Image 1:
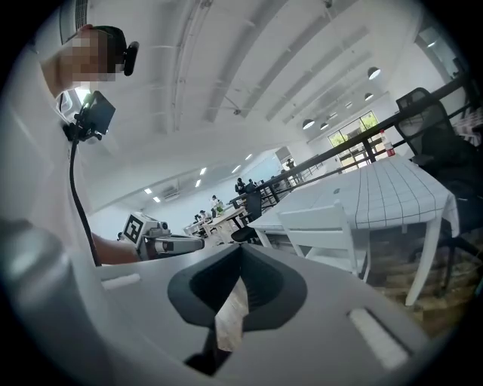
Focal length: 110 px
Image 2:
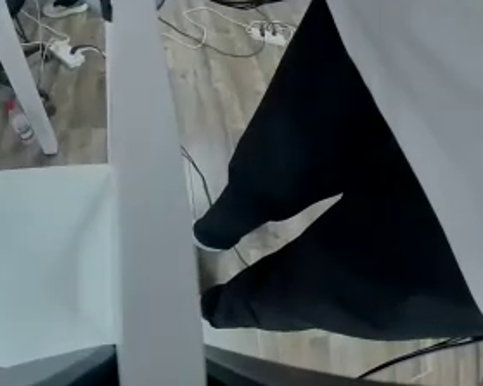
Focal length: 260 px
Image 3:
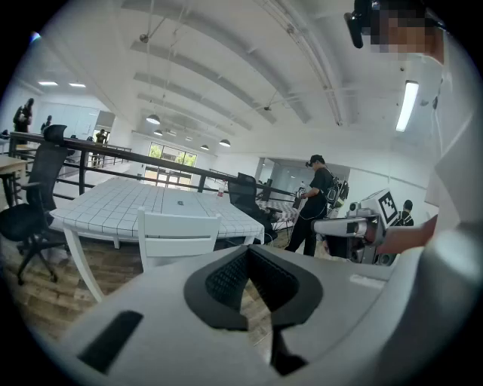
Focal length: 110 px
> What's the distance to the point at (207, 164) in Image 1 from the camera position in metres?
3.20
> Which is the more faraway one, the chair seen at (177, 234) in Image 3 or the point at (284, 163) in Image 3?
point at (284, 163) in Image 3
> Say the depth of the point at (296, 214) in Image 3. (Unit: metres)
1.82
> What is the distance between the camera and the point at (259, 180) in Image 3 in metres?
4.93
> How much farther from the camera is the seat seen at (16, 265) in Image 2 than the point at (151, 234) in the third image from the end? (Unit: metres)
0.12
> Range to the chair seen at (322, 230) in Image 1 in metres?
0.47
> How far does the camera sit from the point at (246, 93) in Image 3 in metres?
2.90
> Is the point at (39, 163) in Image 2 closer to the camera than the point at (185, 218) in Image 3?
no
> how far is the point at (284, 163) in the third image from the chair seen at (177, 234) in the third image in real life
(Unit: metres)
4.59
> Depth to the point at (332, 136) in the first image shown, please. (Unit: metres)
4.61
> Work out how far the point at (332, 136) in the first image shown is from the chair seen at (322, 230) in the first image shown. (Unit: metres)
6.61
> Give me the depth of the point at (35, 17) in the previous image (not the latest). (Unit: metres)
1.17
